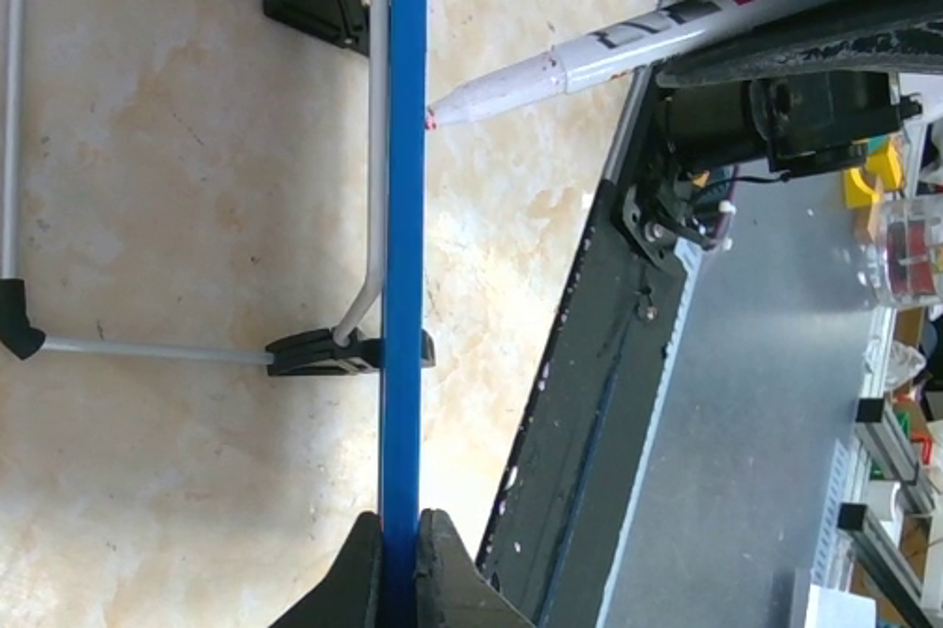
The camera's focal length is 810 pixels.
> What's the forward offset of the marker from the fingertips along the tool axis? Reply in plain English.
Close to 8.0 cm.
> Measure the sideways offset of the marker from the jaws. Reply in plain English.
Close to 5.5 cm to the right.
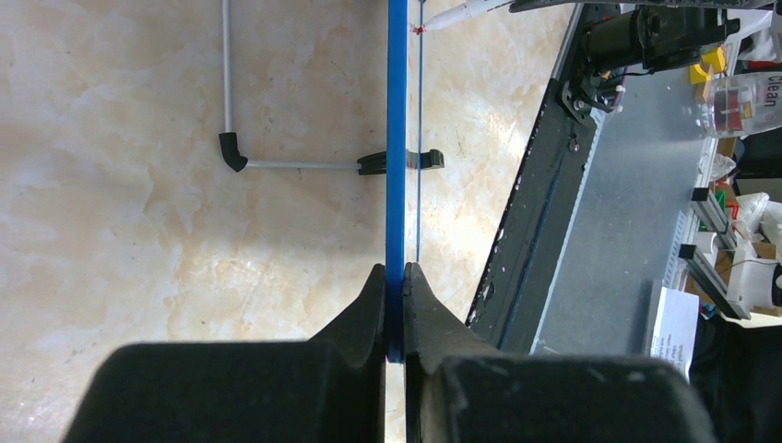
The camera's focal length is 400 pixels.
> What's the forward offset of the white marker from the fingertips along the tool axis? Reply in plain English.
Close to 16.9 cm.
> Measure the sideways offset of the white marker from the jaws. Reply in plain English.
Close to 2.3 cm to the right.
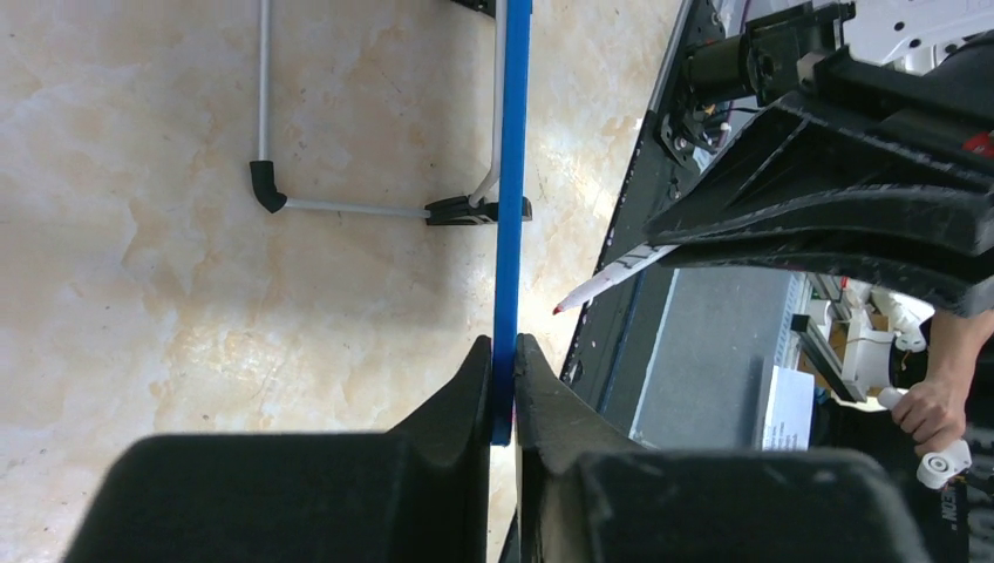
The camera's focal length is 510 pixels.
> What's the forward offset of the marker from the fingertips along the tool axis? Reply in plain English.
Close to 8.5 cm.
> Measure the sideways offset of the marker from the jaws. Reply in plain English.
Close to 6.7 cm to the right.
